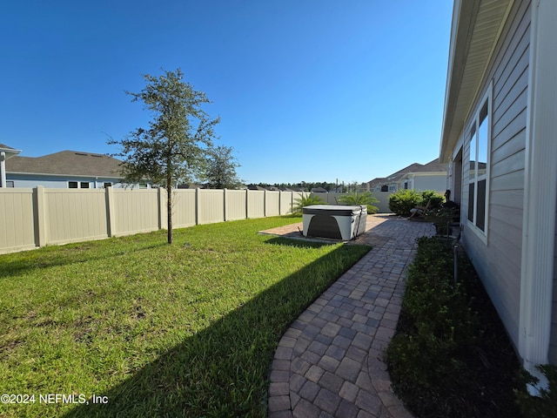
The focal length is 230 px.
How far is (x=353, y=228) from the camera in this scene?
6797 millimetres

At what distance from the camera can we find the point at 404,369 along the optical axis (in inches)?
63.2

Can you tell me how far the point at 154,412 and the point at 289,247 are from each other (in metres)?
4.55

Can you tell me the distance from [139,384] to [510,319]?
3107 mm

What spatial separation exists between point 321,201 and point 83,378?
15.9 meters

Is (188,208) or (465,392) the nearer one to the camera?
(465,392)

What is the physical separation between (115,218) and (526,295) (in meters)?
9.17

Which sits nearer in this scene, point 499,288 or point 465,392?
point 465,392

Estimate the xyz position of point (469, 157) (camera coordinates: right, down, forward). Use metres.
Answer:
(4.11, -1.12, 4.86)

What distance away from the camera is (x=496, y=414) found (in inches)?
52.8

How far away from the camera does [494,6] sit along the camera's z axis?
2221 millimetres

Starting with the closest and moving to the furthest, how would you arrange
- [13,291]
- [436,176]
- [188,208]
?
[13,291]
[188,208]
[436,176]

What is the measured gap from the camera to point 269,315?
2.60m

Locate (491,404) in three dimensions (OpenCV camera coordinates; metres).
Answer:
(1.33, 1.22, 1.41)

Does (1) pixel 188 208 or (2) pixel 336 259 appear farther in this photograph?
(1) pixel 188 208

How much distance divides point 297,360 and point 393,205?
549 inches

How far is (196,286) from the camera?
3.53 metres

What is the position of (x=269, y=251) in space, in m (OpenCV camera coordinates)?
(-0.23, 1.04, 5.57)

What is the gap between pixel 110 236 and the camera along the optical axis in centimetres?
729

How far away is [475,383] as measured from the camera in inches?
60.0

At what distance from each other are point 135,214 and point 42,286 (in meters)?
4.65

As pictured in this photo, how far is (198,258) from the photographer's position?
5.09 m

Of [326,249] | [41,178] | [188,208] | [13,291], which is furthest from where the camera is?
[41,178]
